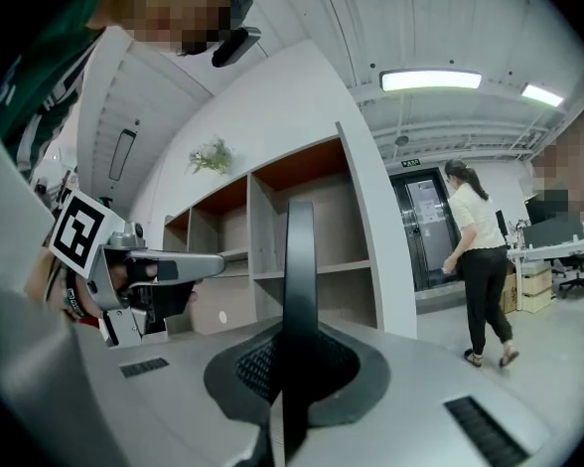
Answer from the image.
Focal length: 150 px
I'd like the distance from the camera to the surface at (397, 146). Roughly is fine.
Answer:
It's roughly 72 in from the lens.
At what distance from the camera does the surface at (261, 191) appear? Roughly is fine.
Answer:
Estimated at 17 in.
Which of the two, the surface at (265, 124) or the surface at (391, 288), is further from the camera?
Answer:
My answer is the surface at (265, 124).
